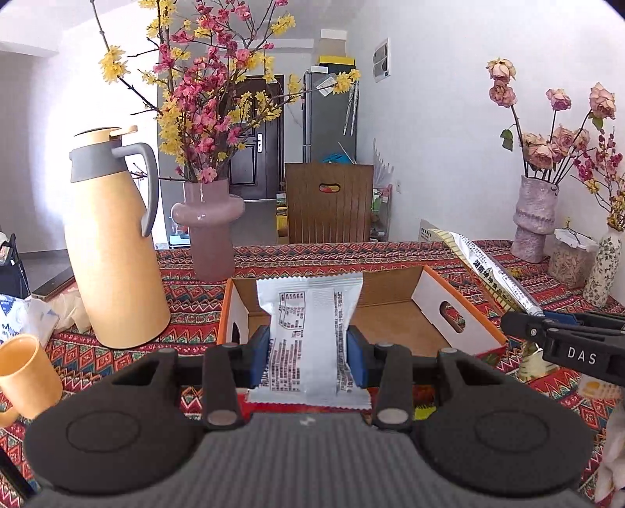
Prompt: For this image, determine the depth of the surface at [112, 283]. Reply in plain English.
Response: Depth: 0.3 m.

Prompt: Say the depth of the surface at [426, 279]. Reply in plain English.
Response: Around 0.5 m.

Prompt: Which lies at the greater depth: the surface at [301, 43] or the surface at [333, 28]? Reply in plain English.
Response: Farther: the surface at [301, 43]

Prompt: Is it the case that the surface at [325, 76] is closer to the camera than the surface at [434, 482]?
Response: No.

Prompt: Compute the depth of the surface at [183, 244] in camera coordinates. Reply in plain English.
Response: It's about 2.7 m away.

